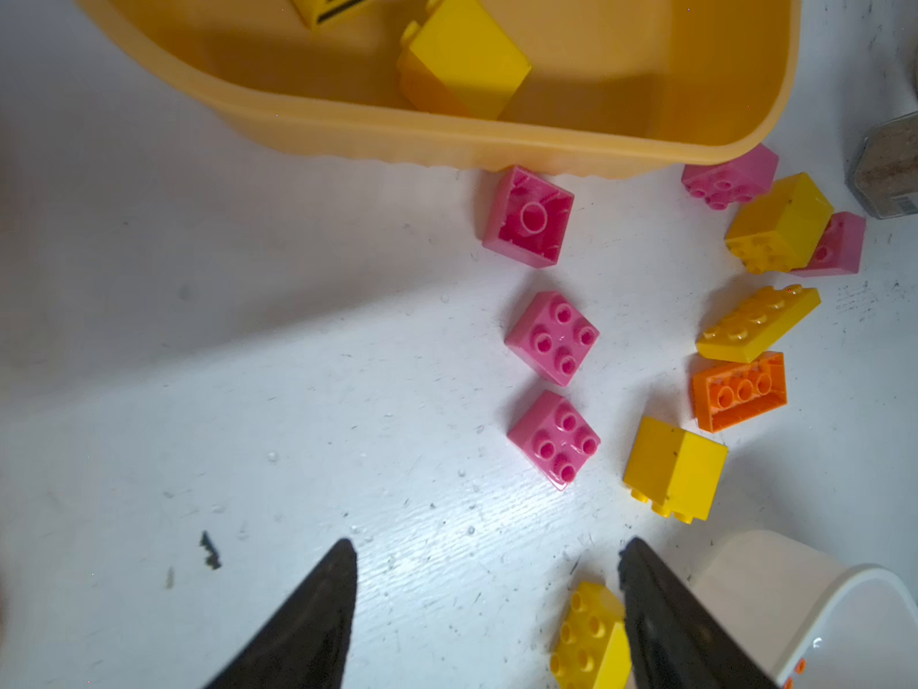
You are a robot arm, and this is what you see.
In the wrist camera view, aligning the jaws with the yellow tub seen at (661, 82) takes a move of 10 cm right and 11 cm up.
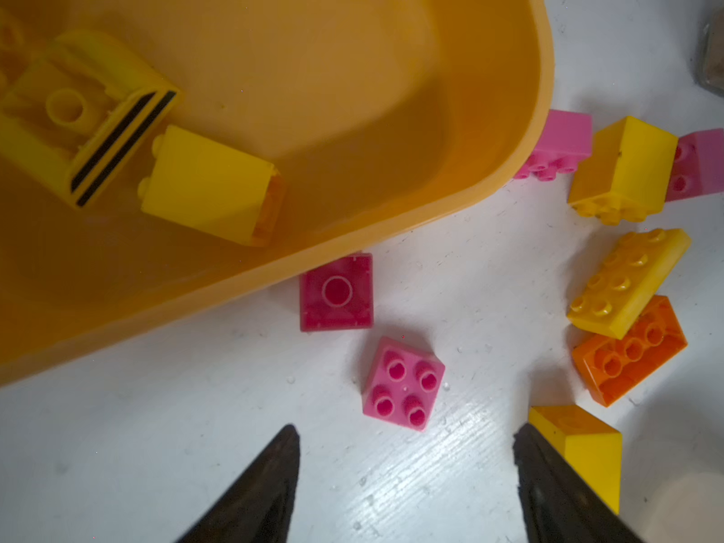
In the wrist camera view, aligning the jaws with the yellow-orange plastic tub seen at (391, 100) takes a move of 1 cm left and 9 cm up.
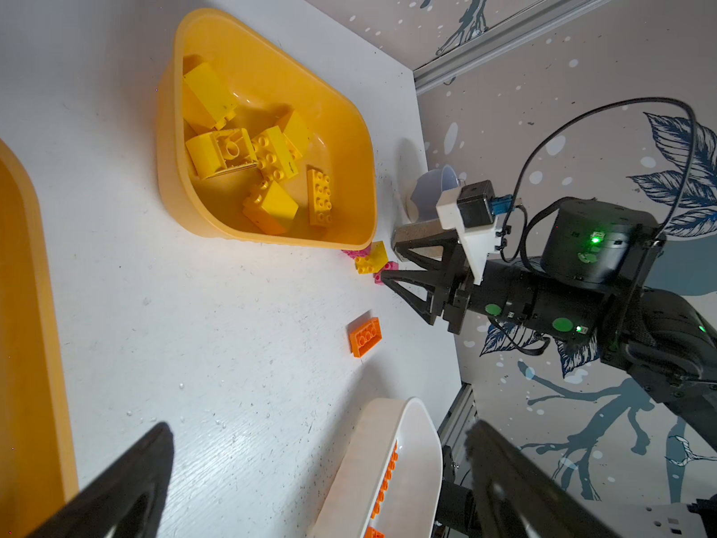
In the wrist camera view, aligning the jaws with the yellow block seen at (269, 204) takes a move of 4 cm left and 1 cm up.
